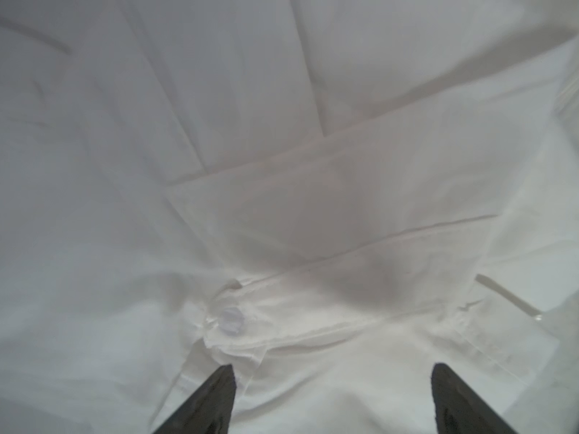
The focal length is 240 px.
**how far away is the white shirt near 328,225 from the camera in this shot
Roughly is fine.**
113 mm.

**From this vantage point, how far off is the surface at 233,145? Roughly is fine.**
103 mm.

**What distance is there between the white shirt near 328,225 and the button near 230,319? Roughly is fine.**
69 mm.

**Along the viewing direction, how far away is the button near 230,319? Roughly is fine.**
128 mm.

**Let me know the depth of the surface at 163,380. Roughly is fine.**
137 mm.

